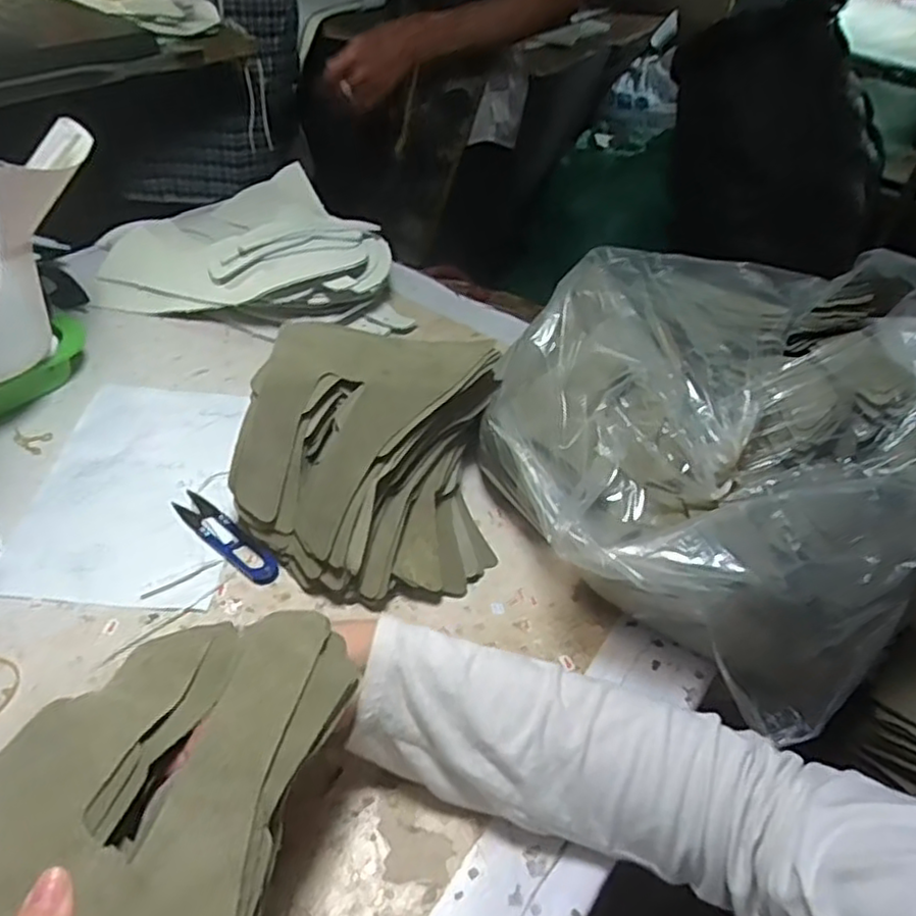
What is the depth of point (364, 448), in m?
0.431
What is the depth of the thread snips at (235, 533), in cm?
49.5
